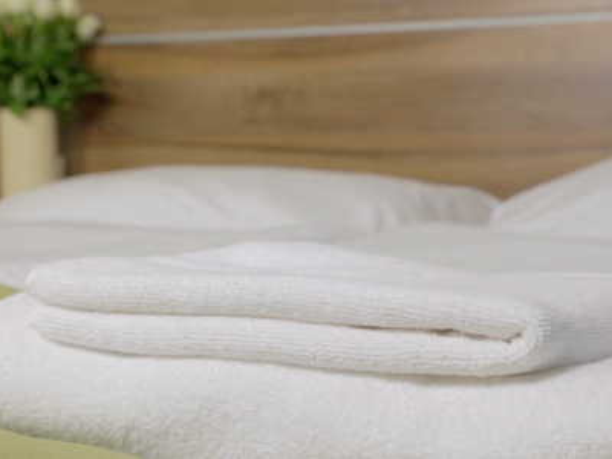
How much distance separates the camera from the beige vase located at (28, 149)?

1.92m

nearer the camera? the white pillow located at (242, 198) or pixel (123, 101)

the white pillow located at (242, 198)

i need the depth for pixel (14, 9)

1.91m

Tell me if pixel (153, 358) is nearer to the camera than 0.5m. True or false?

false

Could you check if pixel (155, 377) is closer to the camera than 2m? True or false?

true

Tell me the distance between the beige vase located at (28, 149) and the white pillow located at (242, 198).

0.44m

